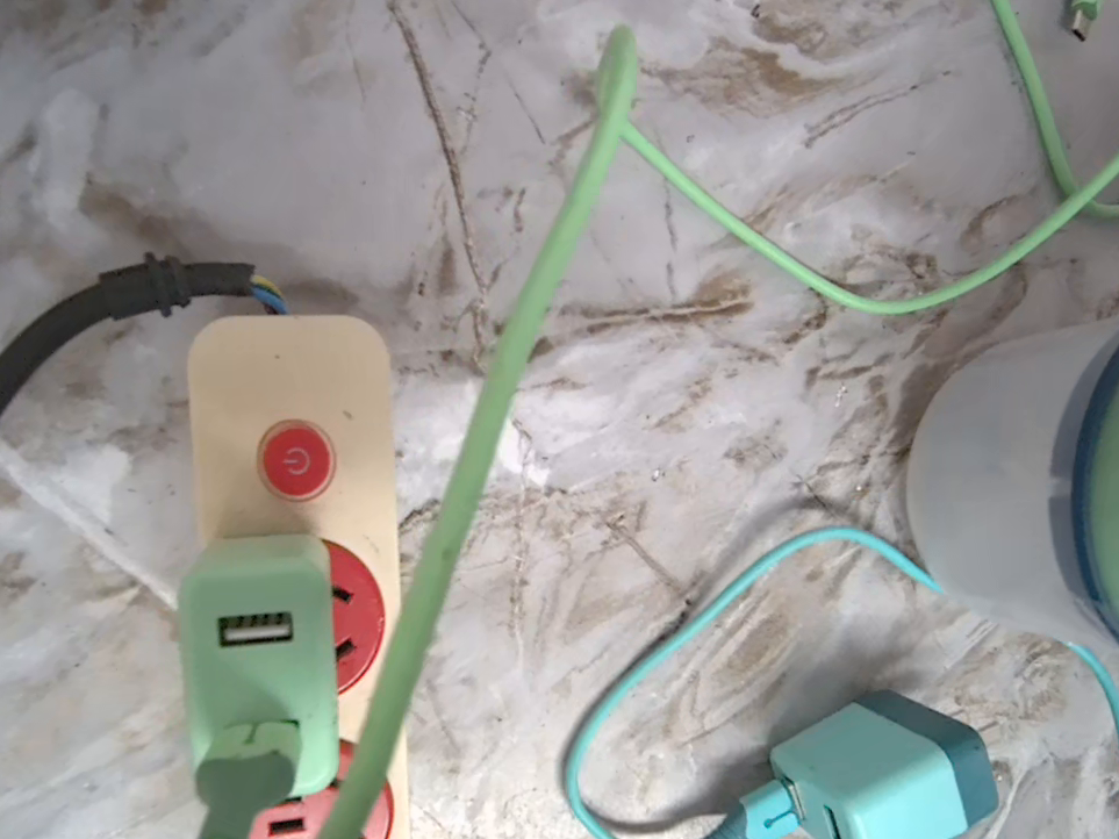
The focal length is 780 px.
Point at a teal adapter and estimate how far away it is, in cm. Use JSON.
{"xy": [886, 771], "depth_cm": 21.9}
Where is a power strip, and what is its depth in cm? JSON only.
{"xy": [288, 379], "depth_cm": 17.9}
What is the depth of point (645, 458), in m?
0.23
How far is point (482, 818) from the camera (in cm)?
23.0
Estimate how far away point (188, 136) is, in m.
0.20
